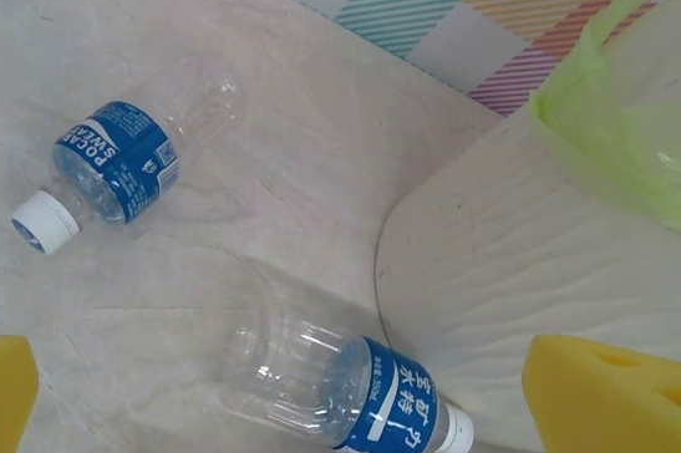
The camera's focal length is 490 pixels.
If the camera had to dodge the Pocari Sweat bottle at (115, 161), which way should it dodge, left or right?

right

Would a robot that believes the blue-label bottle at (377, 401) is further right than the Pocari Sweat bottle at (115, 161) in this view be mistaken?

no

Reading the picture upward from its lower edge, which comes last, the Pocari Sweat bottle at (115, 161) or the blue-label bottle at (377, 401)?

the Pocari Sweat bottle

